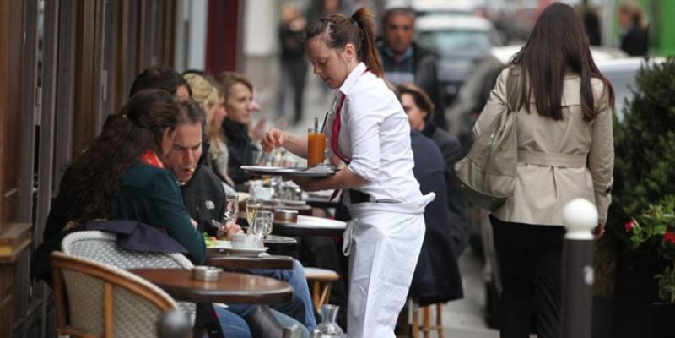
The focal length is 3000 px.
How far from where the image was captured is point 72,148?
15.9 meters

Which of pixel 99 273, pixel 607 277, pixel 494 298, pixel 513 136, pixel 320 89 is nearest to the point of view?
pixel 99 273

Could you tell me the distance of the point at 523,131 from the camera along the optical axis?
1434 centimetres

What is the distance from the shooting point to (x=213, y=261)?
468 inches

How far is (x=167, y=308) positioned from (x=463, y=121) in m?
22.0

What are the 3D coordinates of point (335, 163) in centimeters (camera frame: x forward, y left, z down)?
(1391, 1, -3)

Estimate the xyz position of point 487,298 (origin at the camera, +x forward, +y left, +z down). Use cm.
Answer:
(2437, -122, 105)

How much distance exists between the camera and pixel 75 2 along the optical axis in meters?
15.7

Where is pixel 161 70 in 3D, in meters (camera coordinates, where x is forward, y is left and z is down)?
(14.97, 0.88, -0.49)

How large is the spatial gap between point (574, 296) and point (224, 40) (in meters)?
28.0

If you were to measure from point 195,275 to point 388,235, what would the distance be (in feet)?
9.41

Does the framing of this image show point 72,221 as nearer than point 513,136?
Yes

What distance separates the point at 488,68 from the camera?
105ft

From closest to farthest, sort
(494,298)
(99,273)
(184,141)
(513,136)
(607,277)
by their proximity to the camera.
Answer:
(99,273)
(184,141)
(513,136)
(607,277)
(494,298)

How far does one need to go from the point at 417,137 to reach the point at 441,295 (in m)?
1.12

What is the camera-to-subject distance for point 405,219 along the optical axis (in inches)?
530

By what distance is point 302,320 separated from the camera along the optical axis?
1430cm

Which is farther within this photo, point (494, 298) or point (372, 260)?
point (494, 298)

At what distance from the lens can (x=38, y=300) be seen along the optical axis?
14555 millimetres

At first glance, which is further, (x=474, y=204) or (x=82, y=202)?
(x=474, y=204)

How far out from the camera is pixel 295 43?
5234cm

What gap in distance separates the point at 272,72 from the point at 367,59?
58318mm

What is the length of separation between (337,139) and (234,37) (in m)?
25.6
